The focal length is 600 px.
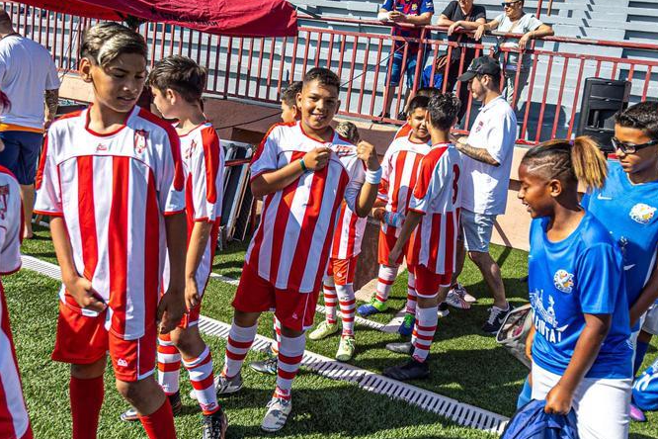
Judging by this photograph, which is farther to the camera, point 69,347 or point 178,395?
point 178,395

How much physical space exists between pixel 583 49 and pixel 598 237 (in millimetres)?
9360

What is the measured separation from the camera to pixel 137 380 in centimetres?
240

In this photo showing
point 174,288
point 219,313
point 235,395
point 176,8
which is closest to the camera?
point 174,288

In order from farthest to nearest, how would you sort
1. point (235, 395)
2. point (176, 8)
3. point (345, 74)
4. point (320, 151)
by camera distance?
point (345, 74) → point (176, 8) → point (235, 395) → point (320, 151)

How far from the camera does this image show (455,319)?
5.31 m

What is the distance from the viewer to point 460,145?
507cm

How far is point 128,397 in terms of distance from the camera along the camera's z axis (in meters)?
2.43

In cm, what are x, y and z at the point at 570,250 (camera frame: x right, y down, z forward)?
(94, 12, 233)

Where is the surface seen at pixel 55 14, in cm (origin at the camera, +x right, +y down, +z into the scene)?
(-518, -389, 1125)

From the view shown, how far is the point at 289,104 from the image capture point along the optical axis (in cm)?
355

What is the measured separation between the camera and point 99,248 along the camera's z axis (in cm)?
241

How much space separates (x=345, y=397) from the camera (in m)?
3.78

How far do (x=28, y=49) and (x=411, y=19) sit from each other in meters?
4.61

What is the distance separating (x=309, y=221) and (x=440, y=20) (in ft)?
18.5

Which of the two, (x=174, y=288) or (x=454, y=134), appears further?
(x=454, y=134)

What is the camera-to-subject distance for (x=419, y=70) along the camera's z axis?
735 cm

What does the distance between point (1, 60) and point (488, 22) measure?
5.52m

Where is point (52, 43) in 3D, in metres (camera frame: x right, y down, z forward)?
(-5.27, -3.37, 11.34)

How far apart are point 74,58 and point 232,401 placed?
9376 mm

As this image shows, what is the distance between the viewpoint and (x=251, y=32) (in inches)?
249

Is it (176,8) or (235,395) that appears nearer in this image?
(235,395)

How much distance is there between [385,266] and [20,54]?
3746 millimetres
